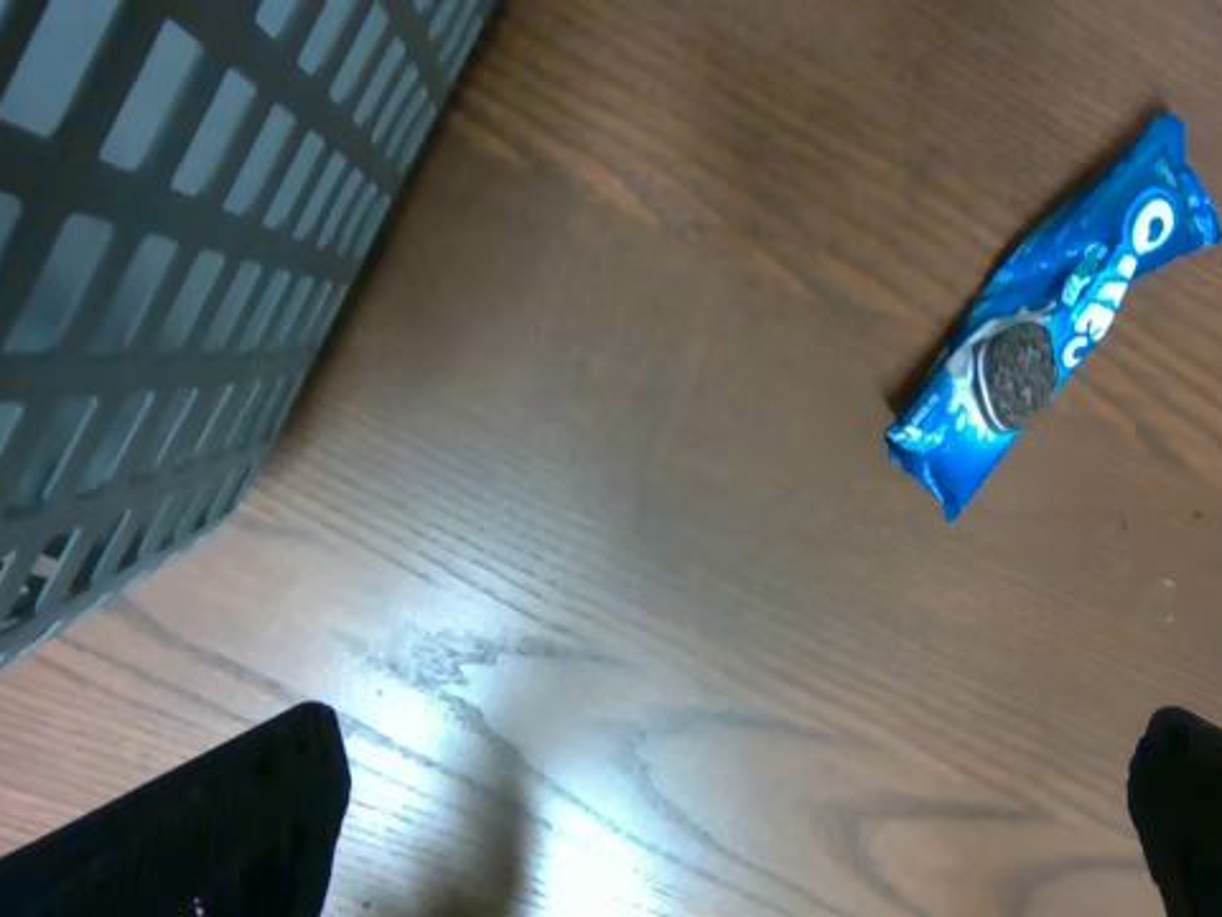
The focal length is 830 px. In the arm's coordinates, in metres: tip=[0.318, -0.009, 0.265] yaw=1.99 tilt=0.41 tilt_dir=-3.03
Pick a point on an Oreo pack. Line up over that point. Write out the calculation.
Oreo pack: pixel (1139, 220)
Spot straight below the gripper: (646, 496)
Gap right in the picture: about 0.198 m
Gap up in the picture: about 0.118 m
Picture right, in the arm's axes = (cos(yaw), sin(yaw)) = (cos(1.99), sin(1.99)) = (-0.407, 0.913)
Picture up, in the arm's axes = (-sin(yaw), cos(yaw)) = (-0.913, -0.407)
Move = gap right * picture right + gap up * picture up = 0.198 * (-0.407, 0.913) + 0.118 * (-0.913, -0.407) = (-0.188, 0.133) m
New position = tip + move = (0.318, -0.009) + (-0.188, 0.133) = (0.130, 0.124) m
Distance to move = sqrt((-0.188)^2 + 0.133^2) = 0.230 m
Lined up to begin with (within 0.02 m)? 0.230 >= 0.02, so no
